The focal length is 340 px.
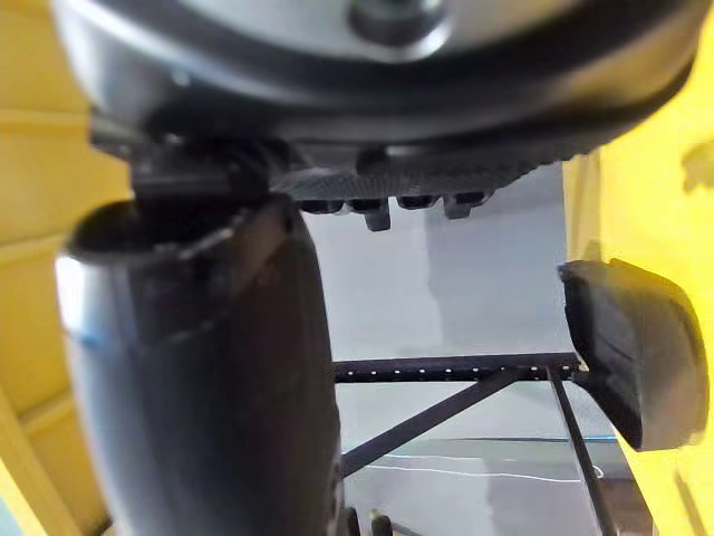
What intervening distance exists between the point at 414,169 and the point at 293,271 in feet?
0.115

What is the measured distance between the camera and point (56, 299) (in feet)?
0.637

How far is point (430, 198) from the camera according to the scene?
0.106 meters

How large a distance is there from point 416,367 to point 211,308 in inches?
30.12

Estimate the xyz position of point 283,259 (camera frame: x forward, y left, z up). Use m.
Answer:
(0.066, 0.016, 0.003)

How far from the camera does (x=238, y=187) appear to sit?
63mm

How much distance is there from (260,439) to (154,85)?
62 mm

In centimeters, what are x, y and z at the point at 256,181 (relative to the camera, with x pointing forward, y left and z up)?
(6.6, 2.1, 1.8)

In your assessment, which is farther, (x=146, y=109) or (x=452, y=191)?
(x=452, y=191)

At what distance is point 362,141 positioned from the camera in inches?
2.58

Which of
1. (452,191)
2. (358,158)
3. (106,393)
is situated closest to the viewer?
(106,393)

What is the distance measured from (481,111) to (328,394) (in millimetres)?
67

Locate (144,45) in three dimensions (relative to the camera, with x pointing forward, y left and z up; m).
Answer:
(0.054, 0.035, 0.037)

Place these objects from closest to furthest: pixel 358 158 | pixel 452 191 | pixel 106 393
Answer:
1. pixel 106 393
2. pixel 358 158
3. pixel 452 191

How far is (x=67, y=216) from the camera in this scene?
210mm

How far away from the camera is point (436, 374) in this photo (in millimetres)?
763

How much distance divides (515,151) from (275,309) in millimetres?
59

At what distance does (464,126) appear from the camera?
6.4 cm

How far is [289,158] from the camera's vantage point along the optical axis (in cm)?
6.8

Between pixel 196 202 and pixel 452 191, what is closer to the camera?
pixel 196 202

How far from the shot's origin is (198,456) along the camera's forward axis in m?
0.051

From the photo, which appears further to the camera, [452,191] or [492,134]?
[452,191]

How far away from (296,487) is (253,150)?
0.208 feet
